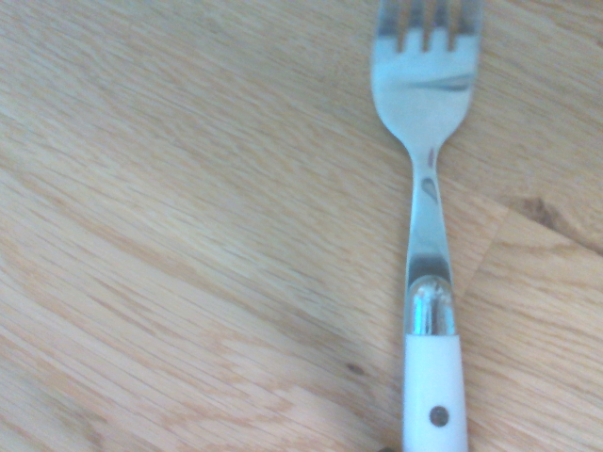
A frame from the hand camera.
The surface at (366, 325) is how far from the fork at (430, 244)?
2.8 cm
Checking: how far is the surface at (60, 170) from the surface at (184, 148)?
That's roughly 3.6 cm.
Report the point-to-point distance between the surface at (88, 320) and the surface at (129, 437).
roughly 3.4 cm
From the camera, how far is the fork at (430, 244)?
Roughly 15.2 cm.
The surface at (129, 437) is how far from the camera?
It's roughly 16.0 cm from the lens.
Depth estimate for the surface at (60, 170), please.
16.3 cm, roughly.
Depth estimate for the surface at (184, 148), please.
The depth is 16.1 cm.
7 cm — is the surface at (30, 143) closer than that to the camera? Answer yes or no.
no
